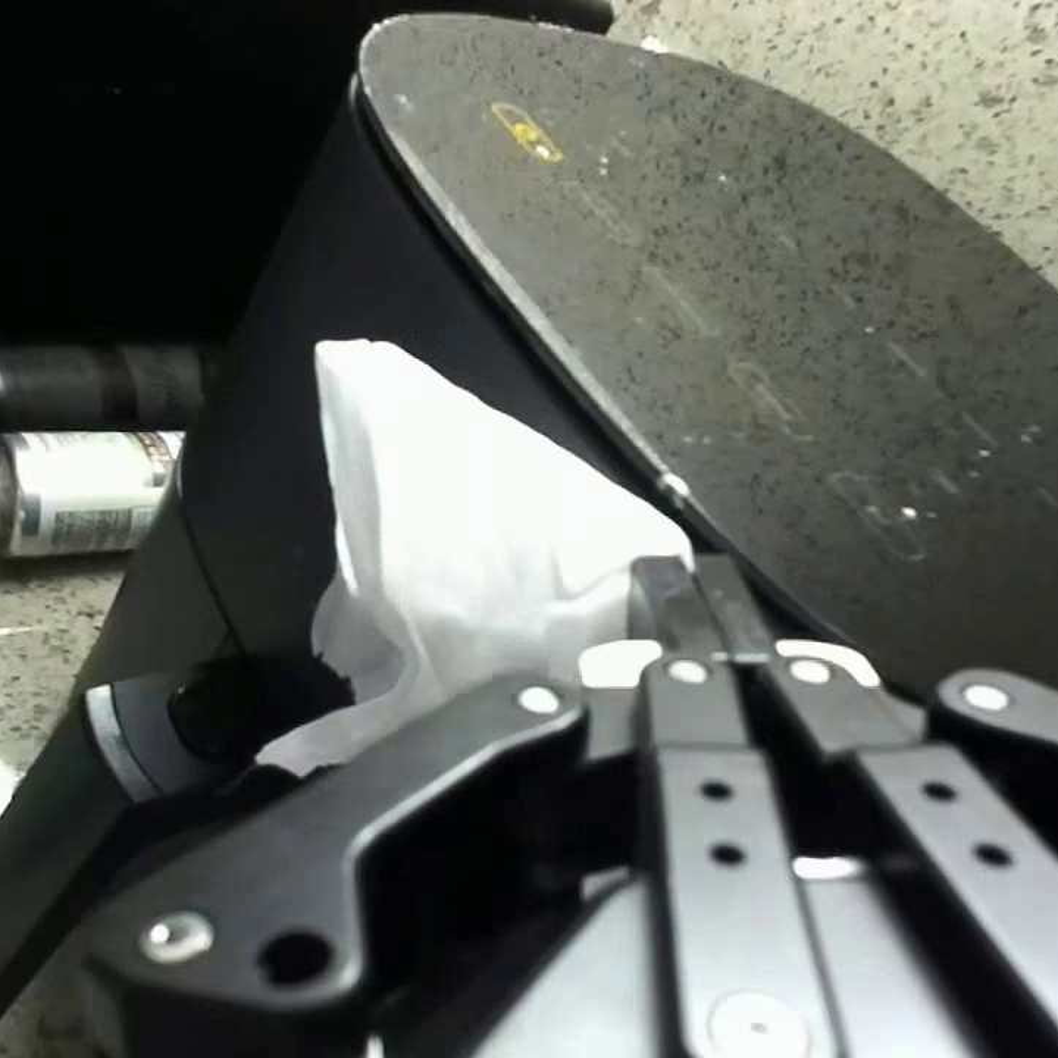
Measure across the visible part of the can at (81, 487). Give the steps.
Physical size: about 5.2 cm
Endpoints: (81, 433), (83, 553)
Size in the image = sqrt((83 - 81)^2 + (553 - 433)^2) = 120 px
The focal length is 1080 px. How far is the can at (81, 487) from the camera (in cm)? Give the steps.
Depth = focal length * physical size / size in the image = 1080 * 5.2 / 120 = 46.8 cm
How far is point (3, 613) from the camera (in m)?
0.449
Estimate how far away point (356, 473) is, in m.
0.174
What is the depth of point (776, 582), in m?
0.185
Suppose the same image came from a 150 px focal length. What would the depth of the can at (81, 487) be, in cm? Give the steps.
Depth = focal length * physical size / size in the image = 150 * 5.2 / 120 = 6.5 cm
